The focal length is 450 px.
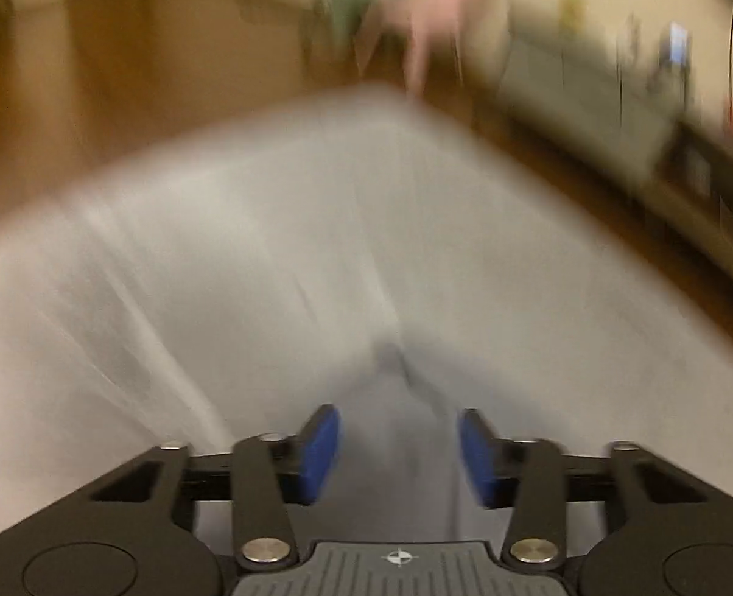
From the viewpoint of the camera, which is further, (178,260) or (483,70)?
(483,70)

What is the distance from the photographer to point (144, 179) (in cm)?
34.5

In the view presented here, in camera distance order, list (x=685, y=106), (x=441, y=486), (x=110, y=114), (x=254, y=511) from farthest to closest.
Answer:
(x=110, y=114)
(x=685, y=106)
(x=441, y=486)
(x=254, y=511)

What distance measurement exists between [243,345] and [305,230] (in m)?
0.111

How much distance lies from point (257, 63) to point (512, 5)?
40.86 inches

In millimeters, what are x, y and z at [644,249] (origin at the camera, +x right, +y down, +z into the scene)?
(829, -153, 1186)

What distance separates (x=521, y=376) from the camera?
0.279 meters

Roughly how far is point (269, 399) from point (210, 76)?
169.0 cm

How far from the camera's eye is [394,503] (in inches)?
8.00

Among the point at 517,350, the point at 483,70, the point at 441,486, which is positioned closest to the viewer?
the point at 441,486

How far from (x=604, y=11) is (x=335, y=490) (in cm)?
167.7

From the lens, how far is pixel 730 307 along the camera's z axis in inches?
42.80

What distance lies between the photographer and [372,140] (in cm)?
43.8

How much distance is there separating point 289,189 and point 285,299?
11.8 centimetres

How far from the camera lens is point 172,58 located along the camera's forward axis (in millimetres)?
1657

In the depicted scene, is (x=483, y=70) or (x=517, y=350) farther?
(x=483, y=70)

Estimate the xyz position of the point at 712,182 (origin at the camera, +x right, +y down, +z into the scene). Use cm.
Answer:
(107.9, -37.9, 110.4)

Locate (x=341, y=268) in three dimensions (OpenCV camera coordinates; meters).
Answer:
(-0.018, -0.021, 0.315)

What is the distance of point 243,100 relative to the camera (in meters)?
1.434

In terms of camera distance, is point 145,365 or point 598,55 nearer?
point 145,365

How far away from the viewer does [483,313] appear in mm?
310

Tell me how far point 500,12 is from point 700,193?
1020 mm

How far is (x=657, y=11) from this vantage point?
1.050 meters
